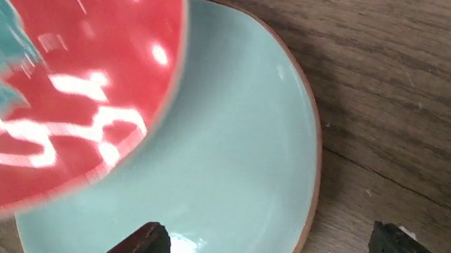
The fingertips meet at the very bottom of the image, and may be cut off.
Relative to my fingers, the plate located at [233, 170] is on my left.
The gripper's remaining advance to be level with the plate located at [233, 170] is 3.9 inches.
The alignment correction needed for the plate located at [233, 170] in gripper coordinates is 0.8 inches to the left and 1.7 inches down.
